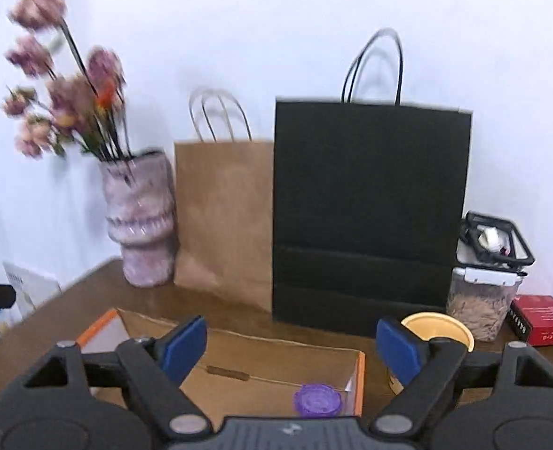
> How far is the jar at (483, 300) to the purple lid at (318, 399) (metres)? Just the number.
0.269
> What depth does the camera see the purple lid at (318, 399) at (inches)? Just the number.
13.7
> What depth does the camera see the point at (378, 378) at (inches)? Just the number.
15.9
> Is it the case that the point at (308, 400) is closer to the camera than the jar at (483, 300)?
Yes
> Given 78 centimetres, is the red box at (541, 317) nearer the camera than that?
Yes
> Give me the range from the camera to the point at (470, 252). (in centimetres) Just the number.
41.6
